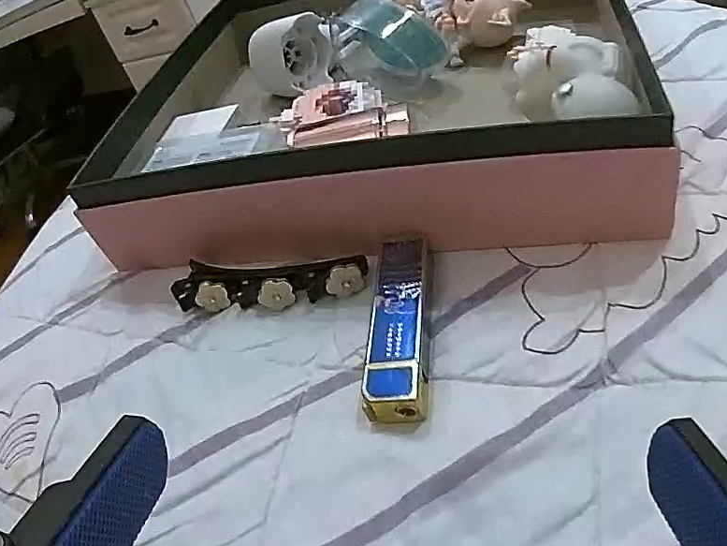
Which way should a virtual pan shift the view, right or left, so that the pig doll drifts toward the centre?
right
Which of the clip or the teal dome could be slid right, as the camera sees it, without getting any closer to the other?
the teal dome
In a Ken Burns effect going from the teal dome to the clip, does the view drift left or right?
left
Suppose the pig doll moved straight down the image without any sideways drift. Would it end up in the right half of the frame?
yes
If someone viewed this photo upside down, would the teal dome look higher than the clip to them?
no
